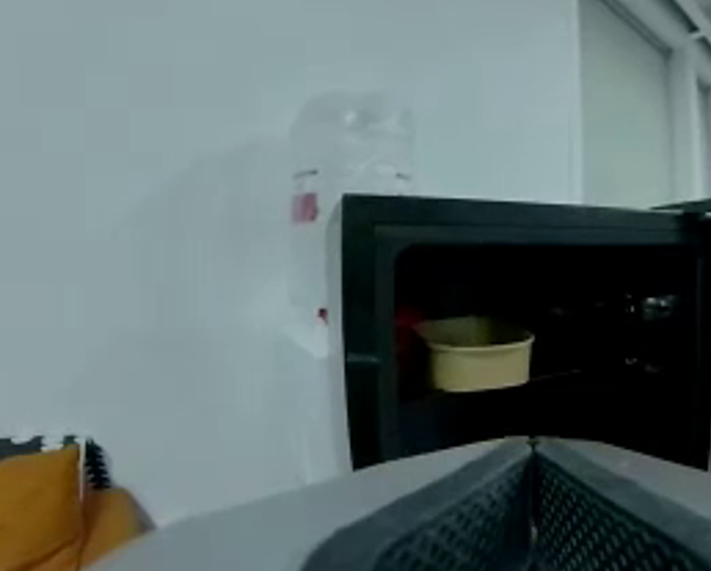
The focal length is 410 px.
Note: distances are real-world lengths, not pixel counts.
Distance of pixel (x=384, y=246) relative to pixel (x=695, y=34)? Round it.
The distance is about 333 cm.
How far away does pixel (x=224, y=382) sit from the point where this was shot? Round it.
Pixel (x=224, y=382) sits about 96 cm away.
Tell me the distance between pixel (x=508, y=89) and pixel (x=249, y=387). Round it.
Estimated: 120 cm.
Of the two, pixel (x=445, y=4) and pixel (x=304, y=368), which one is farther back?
I think pixel (x=445, y=4).
